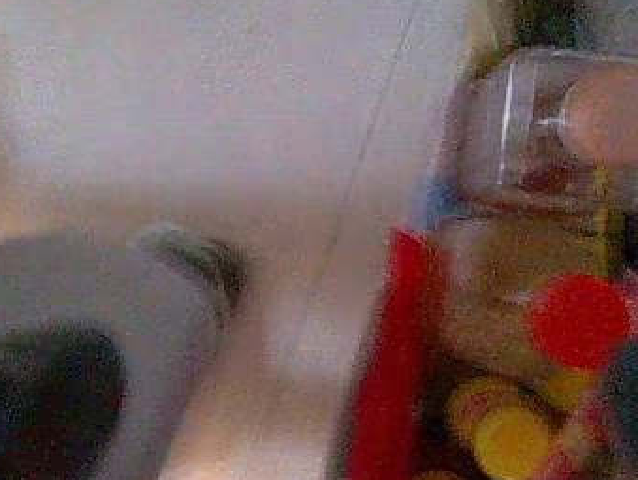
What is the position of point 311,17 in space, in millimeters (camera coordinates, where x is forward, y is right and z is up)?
(636, -6, 180)

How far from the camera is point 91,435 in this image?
9.4 cm

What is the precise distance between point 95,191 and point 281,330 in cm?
19.2

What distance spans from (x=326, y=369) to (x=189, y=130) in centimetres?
22.6

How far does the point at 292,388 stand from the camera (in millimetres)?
618

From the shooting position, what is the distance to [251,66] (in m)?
0.64

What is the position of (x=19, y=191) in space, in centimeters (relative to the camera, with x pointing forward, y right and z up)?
(62.8, -24.6, 4.0)

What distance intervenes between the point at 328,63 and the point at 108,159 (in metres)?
0.20

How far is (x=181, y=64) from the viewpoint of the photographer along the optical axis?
0.63 metres

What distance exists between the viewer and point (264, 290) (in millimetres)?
641

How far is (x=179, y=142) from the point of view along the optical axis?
0.63 m

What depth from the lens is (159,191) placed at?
0.64 meters

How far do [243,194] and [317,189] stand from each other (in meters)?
0.06

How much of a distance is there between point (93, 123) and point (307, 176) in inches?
7.14

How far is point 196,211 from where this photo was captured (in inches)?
25.31

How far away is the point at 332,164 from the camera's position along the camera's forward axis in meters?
0.64

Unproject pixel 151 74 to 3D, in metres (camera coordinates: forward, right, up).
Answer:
(0.632, -0.137, 0.134)

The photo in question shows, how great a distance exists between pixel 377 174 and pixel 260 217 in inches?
4.11
